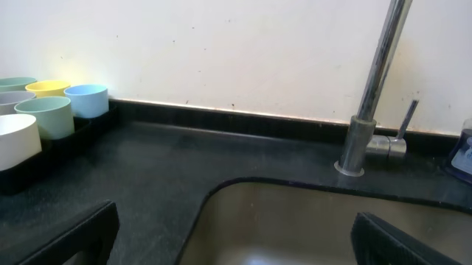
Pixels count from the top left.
is the gripper right of the faucet
Answer yes or no. no
lateral offset of the white cup at column 20, row 143 from the gripper fingers? left: 295mm
In which direction and by how much should the end effector translate sideways to align with the green cup at column 53, row 118? left: 297mm
How far is the faucet in front of your fingers, counting only the gripper's forward direction? 255mm
Tell me how far into the scene the green cup at column 53, row 118 sits, measured from the camera. 384mm
